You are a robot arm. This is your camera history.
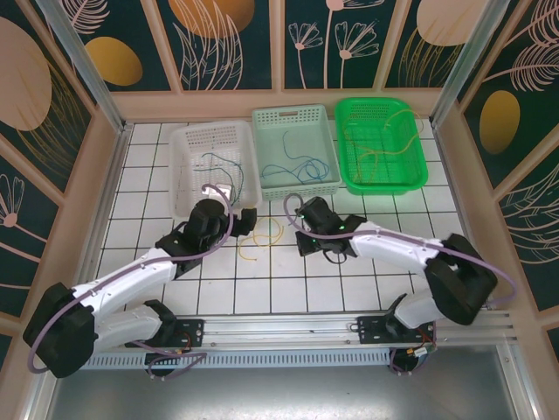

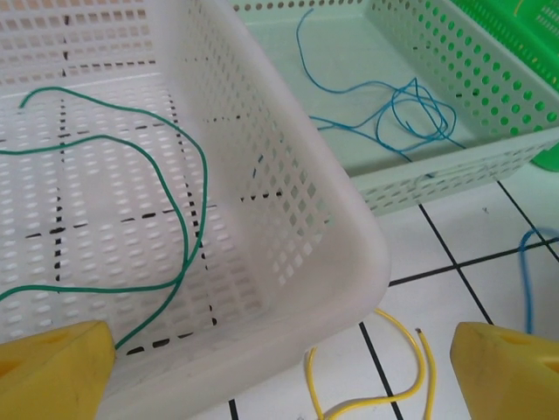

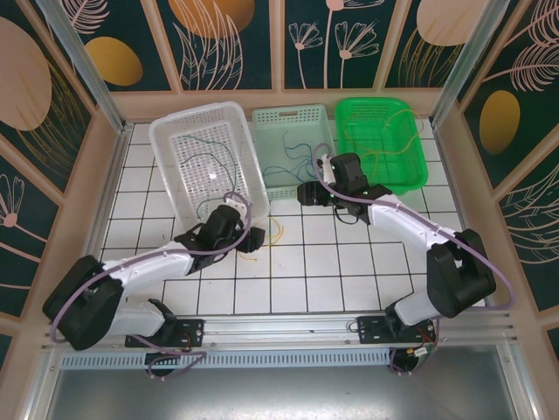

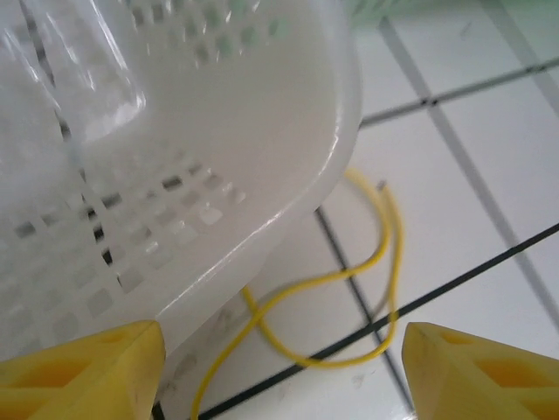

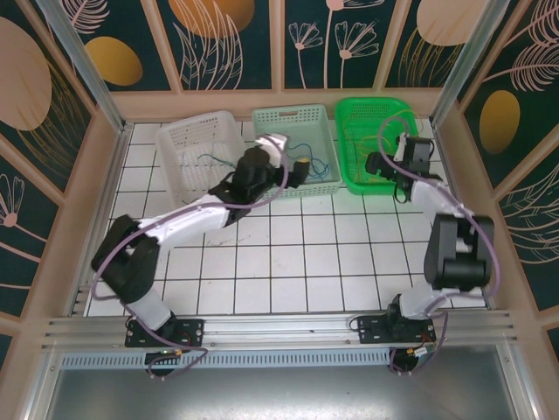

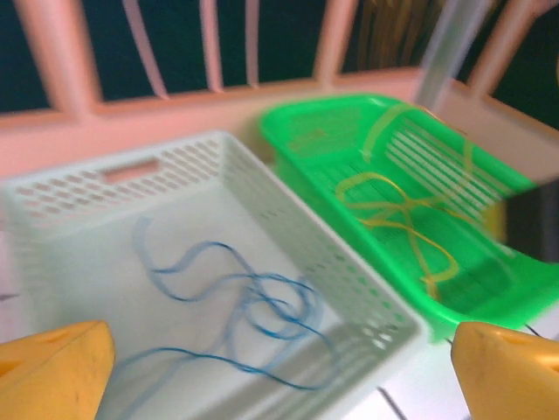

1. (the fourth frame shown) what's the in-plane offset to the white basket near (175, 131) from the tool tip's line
left 51 mm and up 34 mm
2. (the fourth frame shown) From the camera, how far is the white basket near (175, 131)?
164 mm
